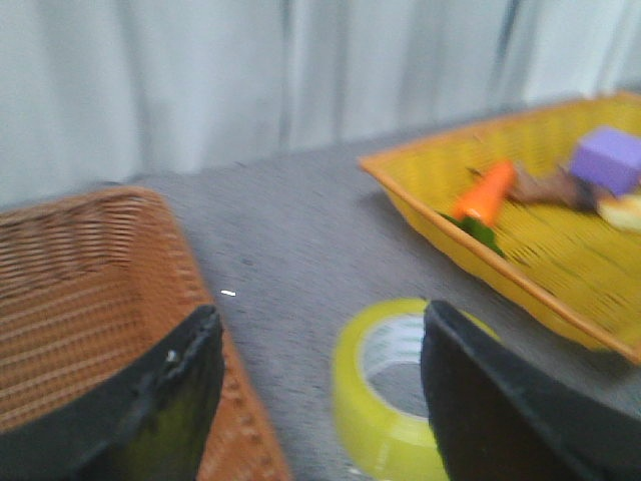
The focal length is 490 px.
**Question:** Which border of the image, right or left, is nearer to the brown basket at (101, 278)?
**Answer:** Left

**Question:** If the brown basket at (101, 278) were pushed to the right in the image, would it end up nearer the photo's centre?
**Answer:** Yes

